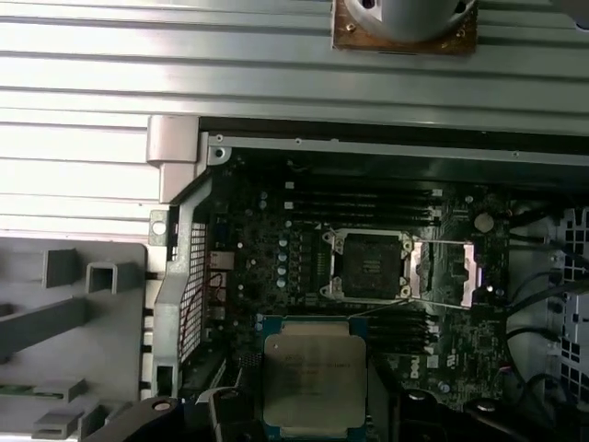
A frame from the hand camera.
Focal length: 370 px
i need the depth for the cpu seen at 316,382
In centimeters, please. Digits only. 15.1
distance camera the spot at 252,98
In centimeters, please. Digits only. 40.3
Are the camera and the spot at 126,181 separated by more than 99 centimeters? no
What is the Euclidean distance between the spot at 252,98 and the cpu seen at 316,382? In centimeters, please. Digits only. 33.0
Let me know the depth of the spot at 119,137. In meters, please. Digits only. 0.403
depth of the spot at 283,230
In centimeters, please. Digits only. 37.6
